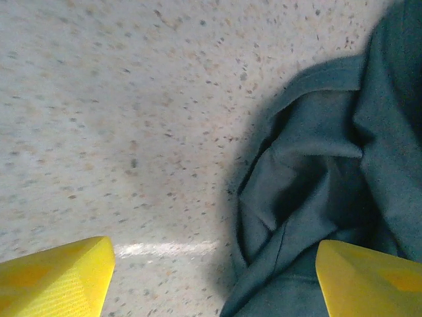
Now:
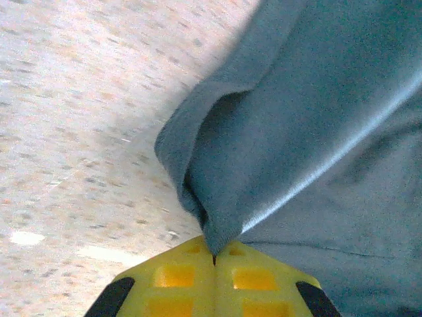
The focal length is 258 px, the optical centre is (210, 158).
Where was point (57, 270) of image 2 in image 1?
out of view
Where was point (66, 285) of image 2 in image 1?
out of view
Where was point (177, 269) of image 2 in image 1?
moved
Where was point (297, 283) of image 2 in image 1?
on the gripper
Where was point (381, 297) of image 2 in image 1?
out of view
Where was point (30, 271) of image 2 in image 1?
out of view
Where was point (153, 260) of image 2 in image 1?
on the gripper
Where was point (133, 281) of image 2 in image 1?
on the gripper
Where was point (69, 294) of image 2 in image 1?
out of view
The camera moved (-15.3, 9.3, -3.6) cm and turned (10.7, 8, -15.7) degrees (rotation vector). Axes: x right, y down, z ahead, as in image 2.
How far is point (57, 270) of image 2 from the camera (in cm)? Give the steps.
In image 1: out of view, so can't triangulate
Depth ≈ 13.9 cm
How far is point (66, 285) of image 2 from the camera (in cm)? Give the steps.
In image 1: out of view, so can't triangulate
Depth ≈ 14.1 cm
